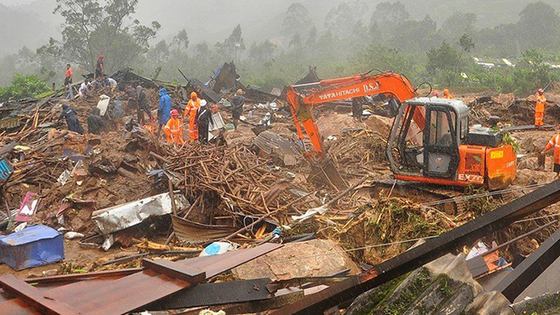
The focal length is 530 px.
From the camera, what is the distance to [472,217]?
25.5ft

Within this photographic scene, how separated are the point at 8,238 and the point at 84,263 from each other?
1.19 metres

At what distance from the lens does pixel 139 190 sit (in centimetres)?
1043

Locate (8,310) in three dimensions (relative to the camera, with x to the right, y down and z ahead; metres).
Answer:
(-1.25, 0.70, 2.42)

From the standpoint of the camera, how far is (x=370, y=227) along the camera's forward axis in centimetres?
679

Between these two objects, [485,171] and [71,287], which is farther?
[485,171]

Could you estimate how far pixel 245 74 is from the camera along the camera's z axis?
140 ft

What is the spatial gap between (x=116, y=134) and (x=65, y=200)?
18.8ft

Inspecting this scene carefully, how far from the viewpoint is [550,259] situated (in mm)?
2617

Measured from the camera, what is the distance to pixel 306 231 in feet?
25.1

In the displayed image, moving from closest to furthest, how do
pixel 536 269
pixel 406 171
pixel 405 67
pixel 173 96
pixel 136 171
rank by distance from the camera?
1. pixel 536 269
2. pixel 406 171
3. pixel 136 171
4. pixel 173 96
5. pixel 405 67

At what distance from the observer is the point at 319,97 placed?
36.3 feet

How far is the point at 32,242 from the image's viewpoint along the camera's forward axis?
787 cm

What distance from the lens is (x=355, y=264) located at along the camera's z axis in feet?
20.6

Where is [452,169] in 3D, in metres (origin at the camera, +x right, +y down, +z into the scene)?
(2.75, 0.19, 8.34)

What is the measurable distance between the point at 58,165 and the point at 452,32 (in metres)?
53.3

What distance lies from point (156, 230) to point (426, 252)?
23.5ft

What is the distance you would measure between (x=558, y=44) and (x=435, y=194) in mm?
48408

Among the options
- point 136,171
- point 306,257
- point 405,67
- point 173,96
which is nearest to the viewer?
point 306,257

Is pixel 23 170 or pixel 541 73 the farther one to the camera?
pixel 541 73

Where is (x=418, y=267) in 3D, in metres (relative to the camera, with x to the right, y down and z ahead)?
(0.66, 0.53, 2.51)

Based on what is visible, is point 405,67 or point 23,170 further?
point 405,67

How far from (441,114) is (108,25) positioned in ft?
136
